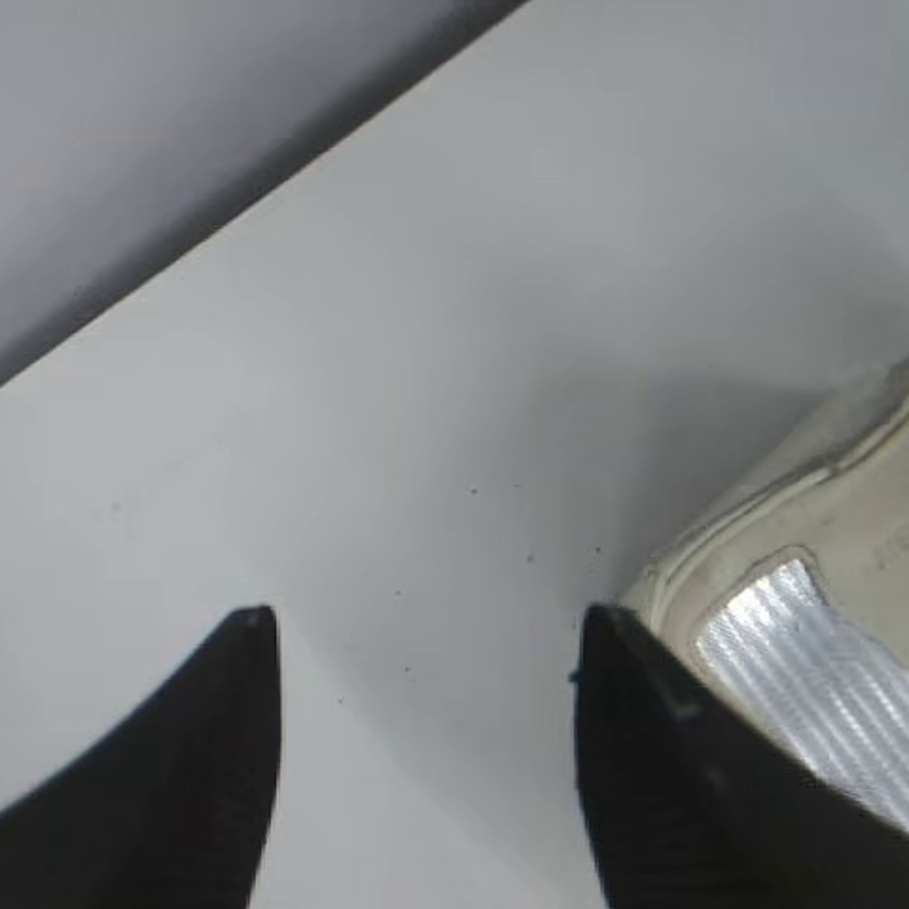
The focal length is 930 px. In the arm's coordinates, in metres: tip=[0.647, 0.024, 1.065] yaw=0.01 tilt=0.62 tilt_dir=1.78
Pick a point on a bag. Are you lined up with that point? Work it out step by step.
Bag: pixel (879, 589)
Where the gripper would land if lowered vertically: (509, 665)
Offset right in the picture ≈ 0.111 m
Offset up in the picture ≈ 0.024 m
Picture right, in the arm's axes = (cos(yaw), sin(yaw)) = (cos(0.01), sin(0.01)) = (1.000, 0.010)
Picture up, in the arm's axes = (-sin(yaw), cos(yaw)) = (-0.010, 1.000)
Move = offset right * picture right + offset up * picture up = 0.111 * (1.000, 0.010) + 0.024 * (-0.010, 1.000) = (0.111, 0.025) m
Target = tip + move = (0.647, 0.024) + (0.111, 0.025) = (0.758, 0.049) m
Length of the move = sqrt(0.111^2 + 0.025^2) = 0.114 m
Lined up (within 0.02 m)? 0.114 >= 0.02, so no
